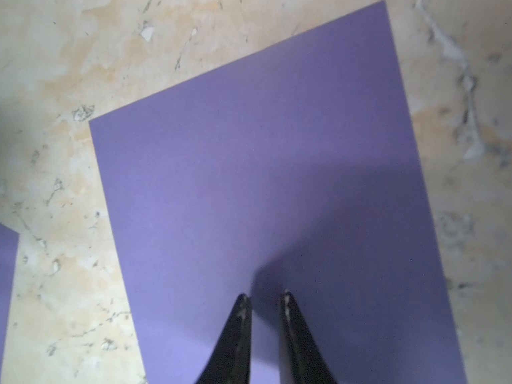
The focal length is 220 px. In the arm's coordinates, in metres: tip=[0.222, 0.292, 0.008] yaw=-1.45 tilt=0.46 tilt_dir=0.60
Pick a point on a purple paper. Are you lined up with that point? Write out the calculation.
Purple paper: pixel (260, 167)
Going straight down, the gripper lands at: (259, 306)
Error right in the image ≈ 0.000 m
Error up in the image ≈ 0.054 m
Image right, in the arm's axes = (cos(yaw), sin(yaw)) = (cos(-1.45), sin(-1.45)) = (0.121, -0.993)
Image up, in the arm's axes = (-sin(yaw), cos(yaw)) = (0.993, 0.121)
Move = error right · image right + error up · image up = 0.000 · (0.121, -0.993) + 0.054 · (0.993, 0.121) = (0.054, 0.007) m
New position = tip + move = (0.222, 0.292) + (0.054, 0.007) = (0.276, 0.299) m
Length of the move = √(0.054² + 0.007²) = 0.054 m
Lined up (within 0.02 m)? 0.054 ≥ 0.02, so no
